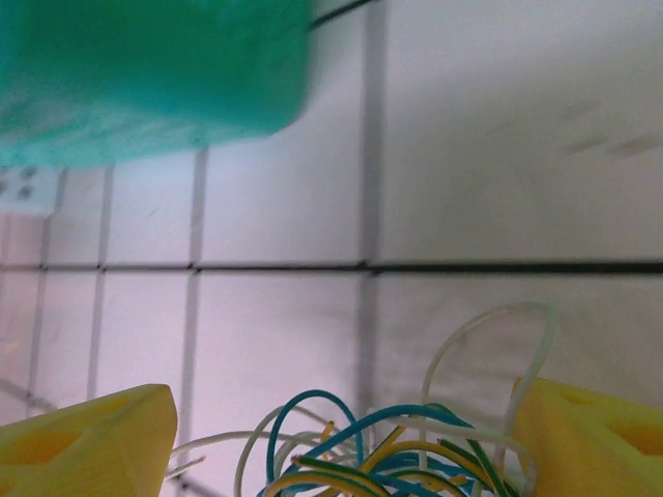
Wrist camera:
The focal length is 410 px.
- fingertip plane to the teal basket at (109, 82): 0.036 meters.
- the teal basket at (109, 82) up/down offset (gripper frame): Up by 0.066 meters.
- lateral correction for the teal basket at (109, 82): Left.
